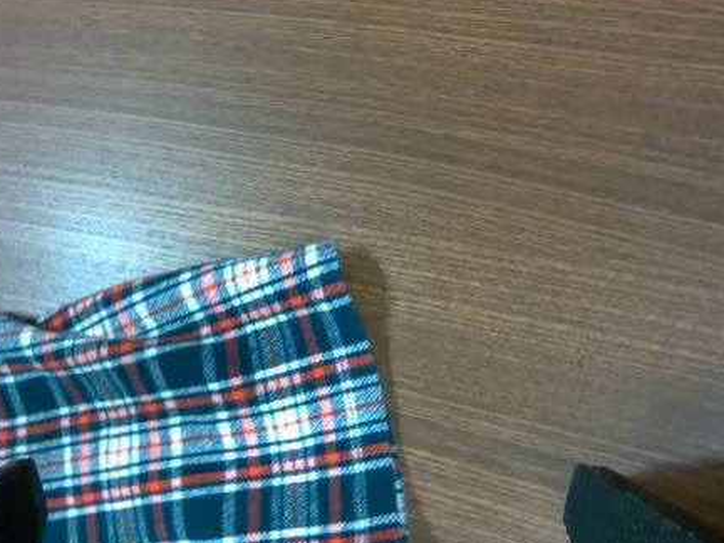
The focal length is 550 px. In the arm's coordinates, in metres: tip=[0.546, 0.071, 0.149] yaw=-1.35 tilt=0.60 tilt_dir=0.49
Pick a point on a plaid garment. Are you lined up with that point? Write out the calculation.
Plaid garment: pixel (183, 394)
Where the gripper would land, going straight down: (380, 418)
Offset right in the picture ≈ -0.092 m
Offset up in the picture ≈ 0.008 m
Picture right, in the arm's axes = (cos(yaw), sin(yaw)) = (cos(-1.35), sin(-1.35)) = (0.219, -0.976)
Picture up, in the arm's axes = (-sin(yaw), cos(yaw)) = (0.976, 0.219)
Move = offset right · picture right + offset up · picture up = -0.092 · (0.219, -0.976) + 0.008 · (0.976, 0.219) = (-0.012, 0.092) m
Target = tip + move = (0.546, 0.071) + (-0.012, 0.092) = (0.534, 0.163) m
Distance to move = √((-0.012)² + 0.092²) = 0.093 m
Lined up (within 0.02 m)? 0.093 ≥ 0.02, so no
